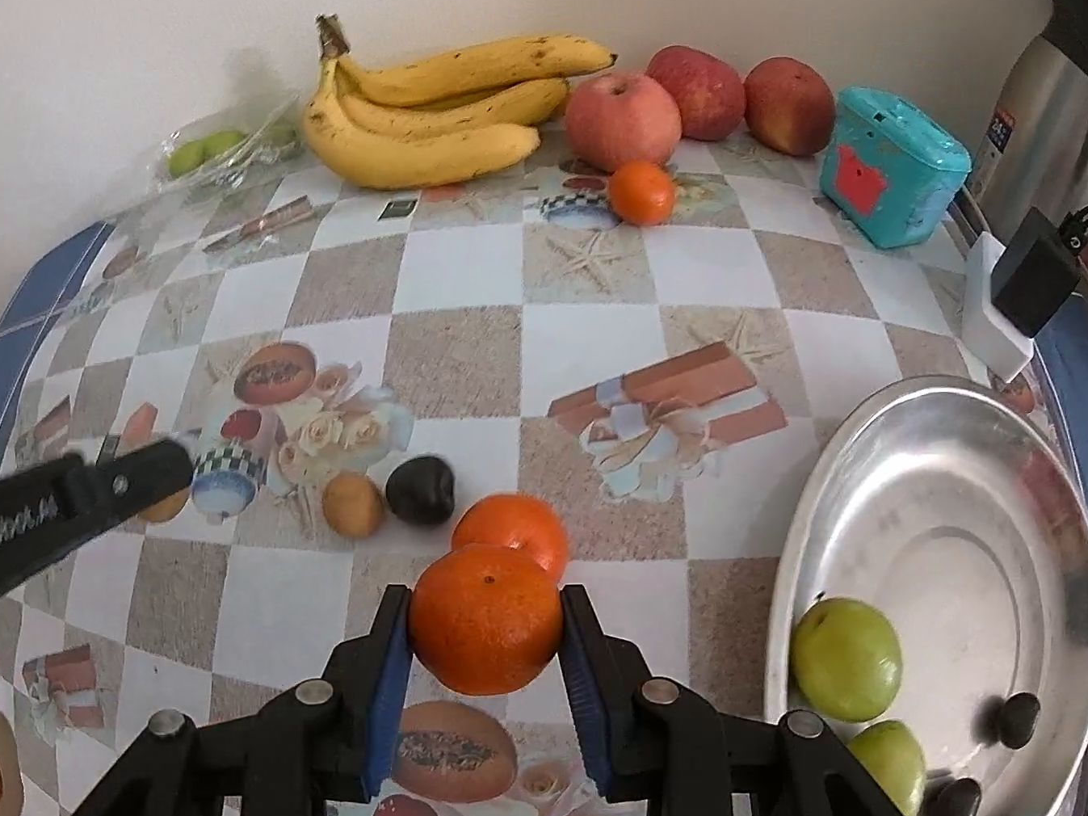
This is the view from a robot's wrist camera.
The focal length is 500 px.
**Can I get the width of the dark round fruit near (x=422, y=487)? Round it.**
Just about 1 inch.

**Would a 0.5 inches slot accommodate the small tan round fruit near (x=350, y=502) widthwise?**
No

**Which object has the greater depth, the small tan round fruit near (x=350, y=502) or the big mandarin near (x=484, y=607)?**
The small tan round fruit lies farther out.

